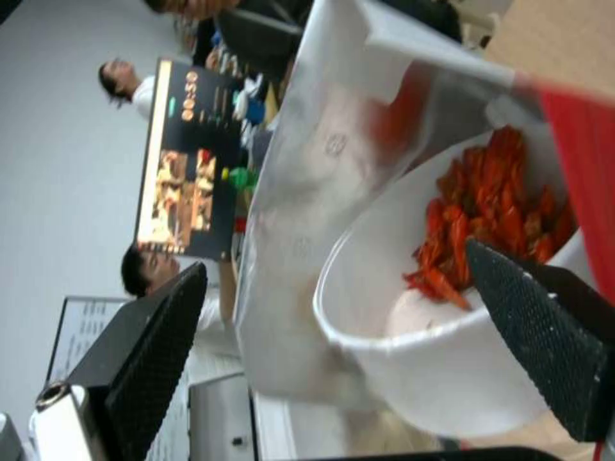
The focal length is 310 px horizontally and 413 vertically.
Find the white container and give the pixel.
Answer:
[448, 377]

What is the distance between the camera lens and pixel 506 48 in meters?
0.422

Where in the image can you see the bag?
(320, 160)

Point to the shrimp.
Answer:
[493, 204]
